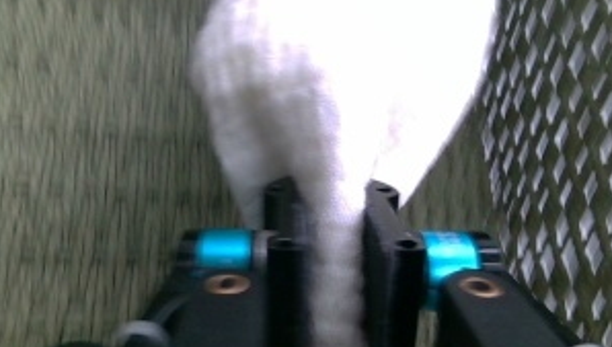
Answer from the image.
viewer distance to the spot at (432, 274)	3.1 inches
which nearer the spot at (360, 290) or the spot at (598, 298)	The spot at (360, 290)
true distance the spot at (467, 315) to the spot at (360, 290)	1.1 inches
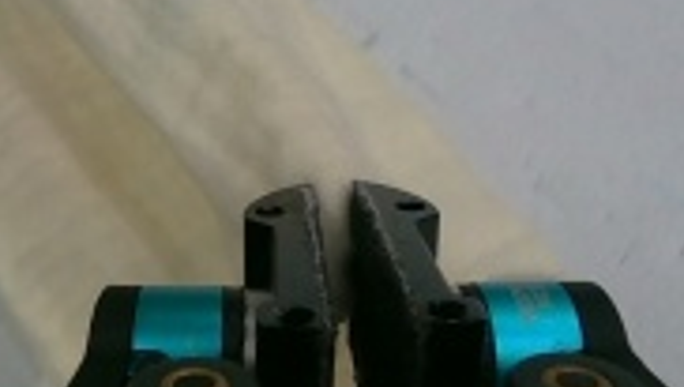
viewer distance to the spot at (340, 182)	4.5 inches
true distance the spot at (580, 69) to the spot at (114, 219)	3.9 inches
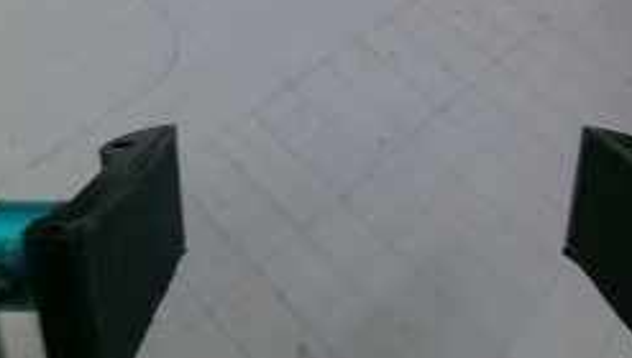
viewer distance to the white gridded mat at (395, 83)	9.0 inches
true distance the spot at (469, 305) to the white gridded mat at (395, 83)	3.7 inches
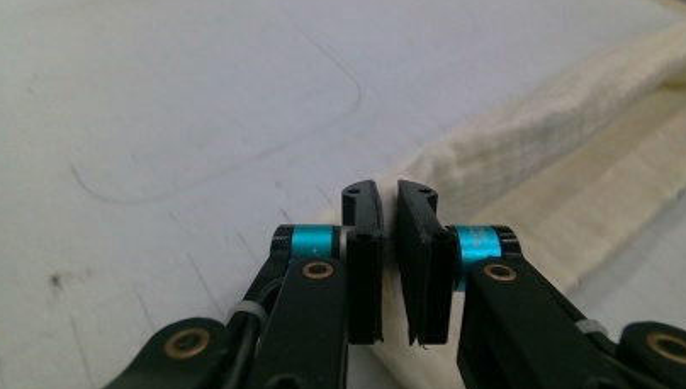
viewer distance to the spot at (36, 106)	6.9 inches
true distance the spot at (36, 106) to the spot at (537, 172)	9.6 inches
